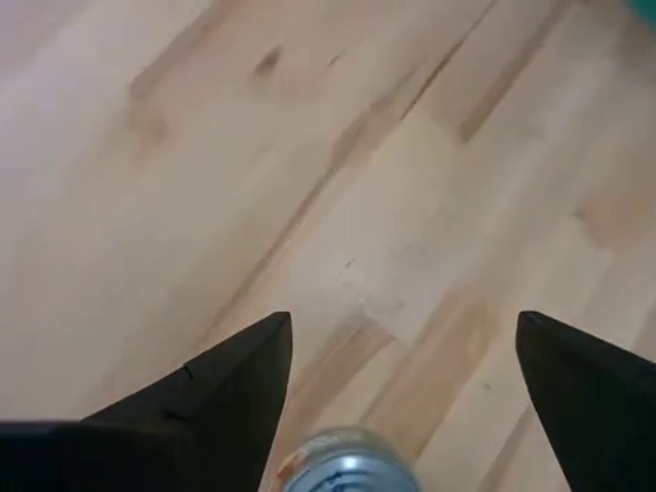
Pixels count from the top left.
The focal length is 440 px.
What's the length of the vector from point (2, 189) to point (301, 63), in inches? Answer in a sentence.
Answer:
That's roughly 6.9 inches.
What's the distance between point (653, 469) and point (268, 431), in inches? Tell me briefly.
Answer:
Best guess: 2.6 inches.
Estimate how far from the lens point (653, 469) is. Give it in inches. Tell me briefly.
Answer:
Maybe 2.3 inches.
